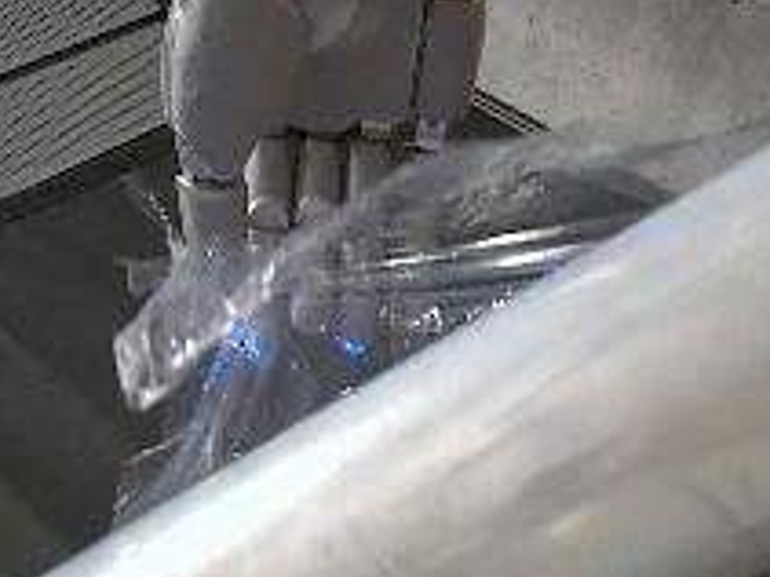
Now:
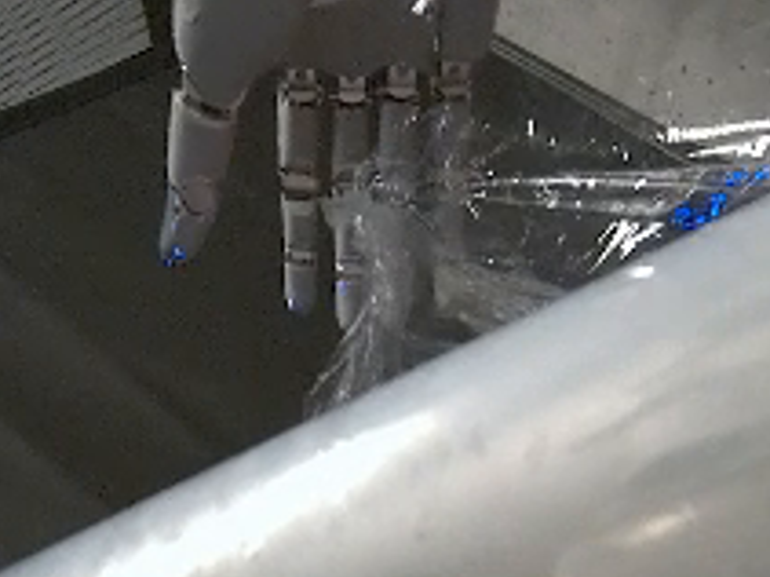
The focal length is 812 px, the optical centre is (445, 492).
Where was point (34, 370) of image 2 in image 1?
[48, 446]
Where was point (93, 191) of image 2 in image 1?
[112, 267]
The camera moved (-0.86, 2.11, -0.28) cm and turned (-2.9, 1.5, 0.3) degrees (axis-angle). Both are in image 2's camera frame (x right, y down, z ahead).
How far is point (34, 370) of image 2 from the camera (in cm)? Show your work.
In image 1: (48, 446)
Lens distortion: small, but non-square pixels can throw off triangulation
Depth ≈ 56.8 cm
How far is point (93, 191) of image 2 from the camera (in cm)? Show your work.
In image 1: (112, 267)
Lens distortion: small, but non-square pixels can throw off triangulation
Depth ≈ 66.3 cm
